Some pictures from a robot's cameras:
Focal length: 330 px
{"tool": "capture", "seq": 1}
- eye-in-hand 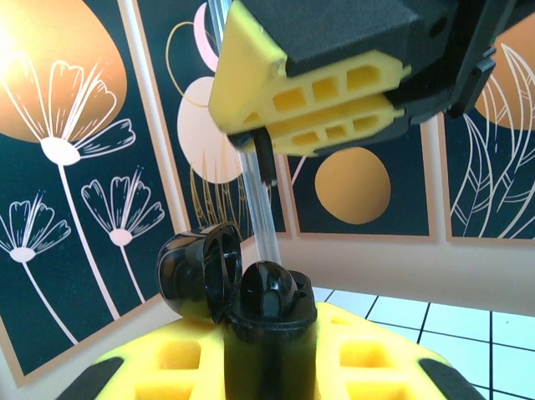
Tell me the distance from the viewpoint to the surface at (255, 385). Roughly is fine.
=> 6 cm
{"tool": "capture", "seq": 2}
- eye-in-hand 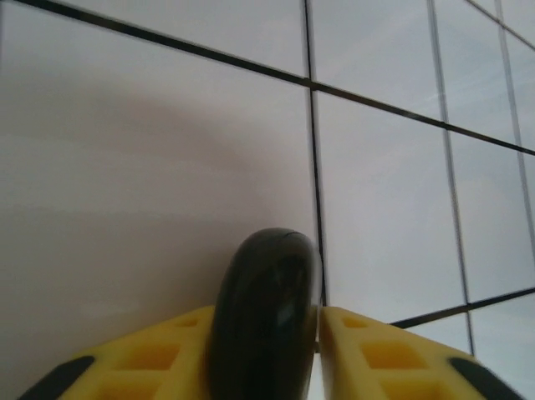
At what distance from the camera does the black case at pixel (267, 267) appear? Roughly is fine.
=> 8 cm
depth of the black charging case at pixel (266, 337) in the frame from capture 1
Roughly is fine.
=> 6 cm
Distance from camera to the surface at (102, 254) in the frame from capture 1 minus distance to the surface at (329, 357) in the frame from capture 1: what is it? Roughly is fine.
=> 49 cm
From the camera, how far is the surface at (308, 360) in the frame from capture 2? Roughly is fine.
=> 8 cm
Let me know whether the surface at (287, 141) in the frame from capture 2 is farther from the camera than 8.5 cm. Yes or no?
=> yes
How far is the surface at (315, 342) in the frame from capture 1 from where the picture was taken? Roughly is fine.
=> 7 cm
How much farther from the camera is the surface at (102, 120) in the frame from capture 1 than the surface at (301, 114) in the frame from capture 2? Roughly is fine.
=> 43 cm
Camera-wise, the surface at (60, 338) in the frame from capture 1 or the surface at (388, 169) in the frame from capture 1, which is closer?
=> the surface at (60, 338) in the frame from capture 1
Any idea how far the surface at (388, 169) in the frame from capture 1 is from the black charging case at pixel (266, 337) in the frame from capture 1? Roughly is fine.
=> 69 cm
